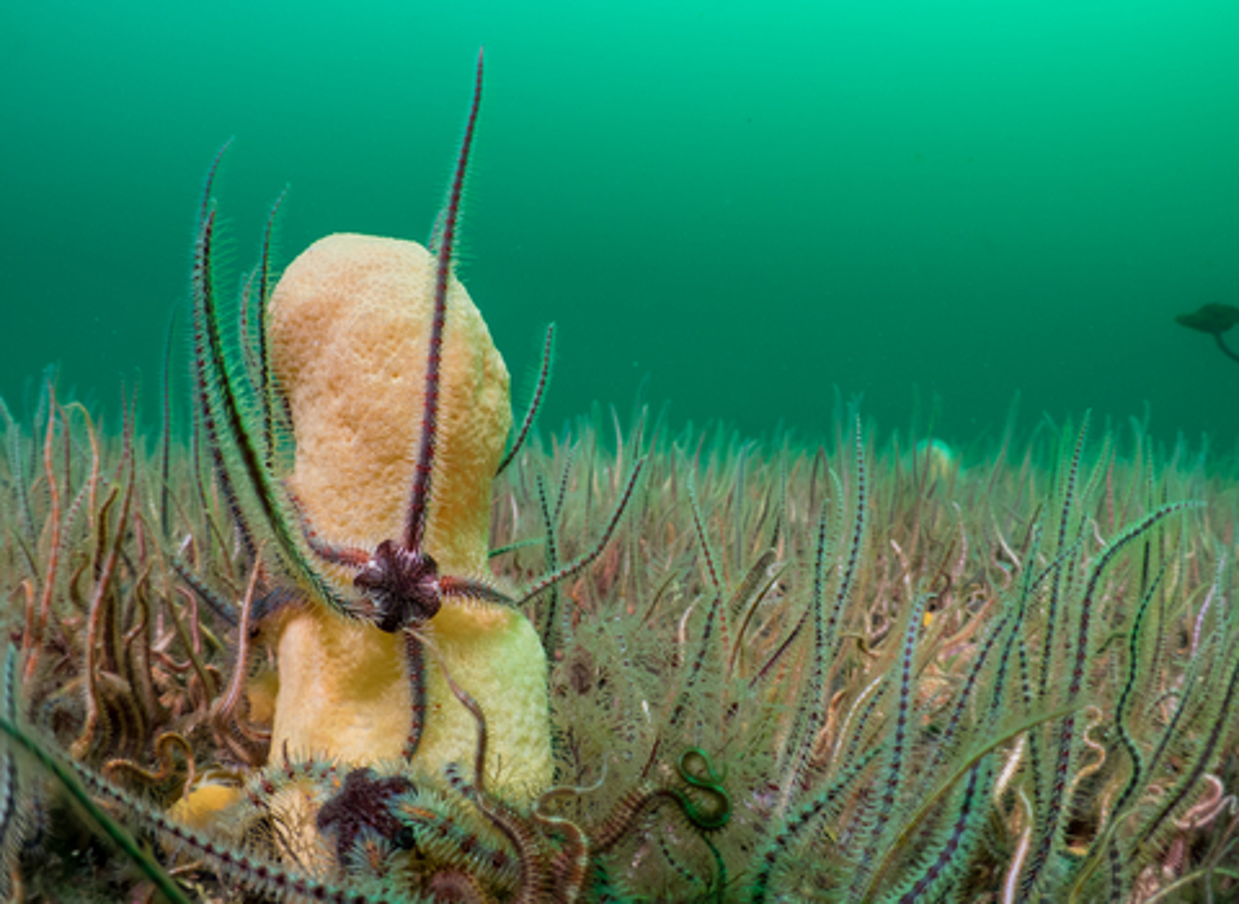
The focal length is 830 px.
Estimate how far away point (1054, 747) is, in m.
0.148
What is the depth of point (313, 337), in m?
0.174
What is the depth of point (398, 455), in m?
0.167
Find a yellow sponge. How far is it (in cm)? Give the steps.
Location: (367, 499)
Edges: (357, 236), (440, 773)
Size in pixels = √((440 − 357)² + (773 − 236)²) = 543 px
Physical size ≈ 11.0 cm
Depth = focal length × physical size ÷ size in pixels = 830 × 11.0 ÷ 543 = 16.8 cm
